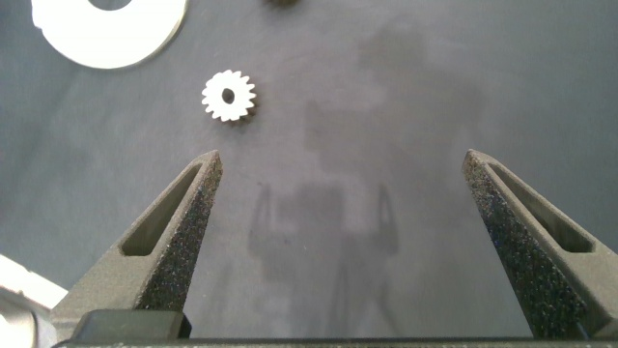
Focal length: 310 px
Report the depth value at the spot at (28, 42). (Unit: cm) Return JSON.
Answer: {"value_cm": 29.1}
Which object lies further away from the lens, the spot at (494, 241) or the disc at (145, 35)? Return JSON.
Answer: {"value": "disc at (145, 35)"}
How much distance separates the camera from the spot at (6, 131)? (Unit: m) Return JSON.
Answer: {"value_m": 0.291}
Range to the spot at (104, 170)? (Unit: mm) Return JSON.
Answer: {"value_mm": 289}
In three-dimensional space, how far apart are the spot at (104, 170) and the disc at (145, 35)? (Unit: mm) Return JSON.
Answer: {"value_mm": 130}
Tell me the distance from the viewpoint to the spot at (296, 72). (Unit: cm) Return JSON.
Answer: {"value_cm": 28.8}
